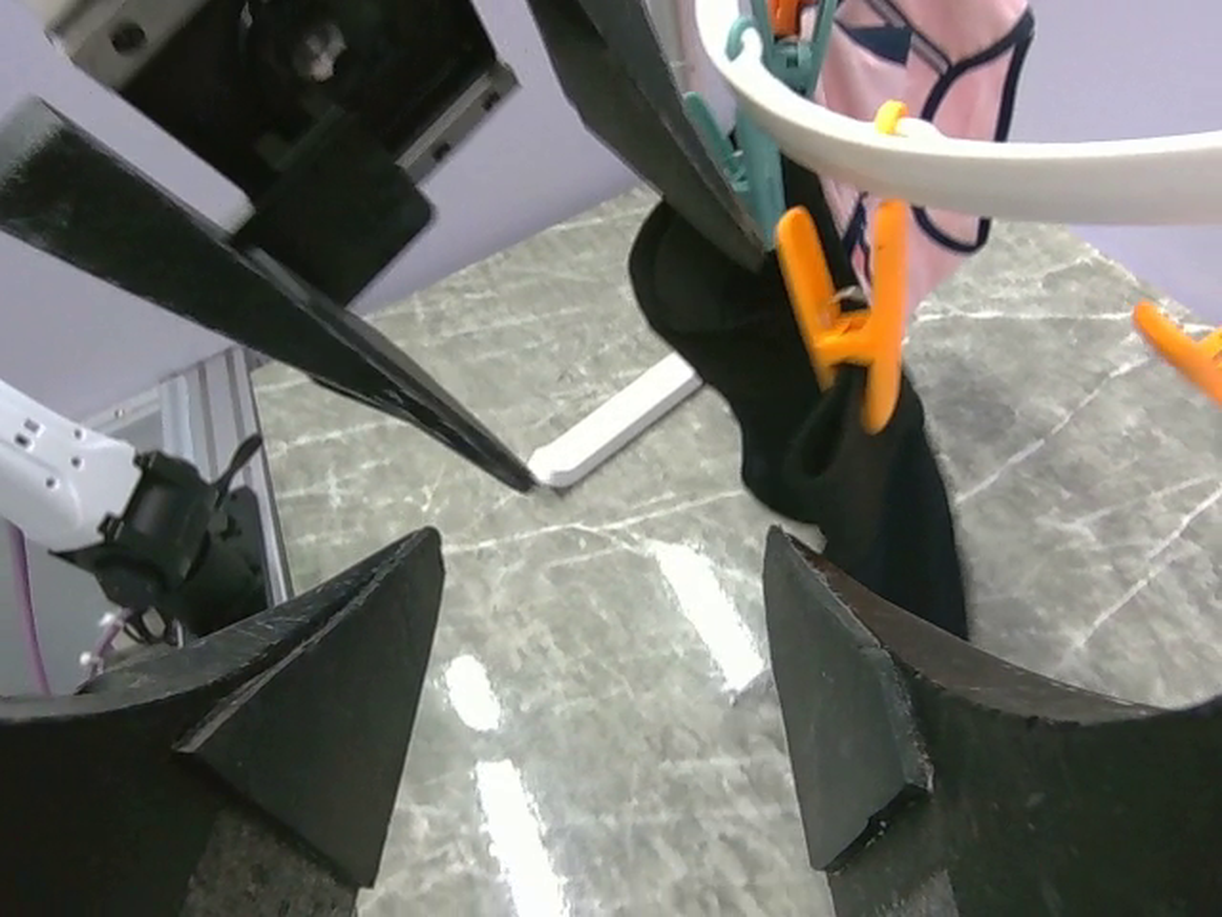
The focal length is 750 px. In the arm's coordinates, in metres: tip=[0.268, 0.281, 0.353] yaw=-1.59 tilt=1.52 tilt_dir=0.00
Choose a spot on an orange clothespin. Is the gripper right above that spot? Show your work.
Orange clothespin: at (867, 339)
Spot straight below the gripper: (743, 847)
Error right in the image ≈ 0.062 m
Error up in the image ≈ 0.056 m
Image right, in the arm's axes = (cos(yaw), sin(yaw)) = (cos(-1.59), sin(-1.59)) = (-0.019, -1.000)
Image up, in the arm's axes = (-sin(yaw), cos(yaw)) = (1.000, -0.019)
Move = error right × image right + error up × image up = 0.062 × (-0.019, -1.000) + 0.056 × (1.000, -0.019) = (0.055, -0.063) m
Target = tip + move = (0.268, 0.281) + (0.055, -0.063) = (0.323, 0.218) m
Distance to move = √(0.055² + (-0.063)²) = 0.084 m
Lined up (within 0.02 m)? 0.084 ≥ 0.02, so no
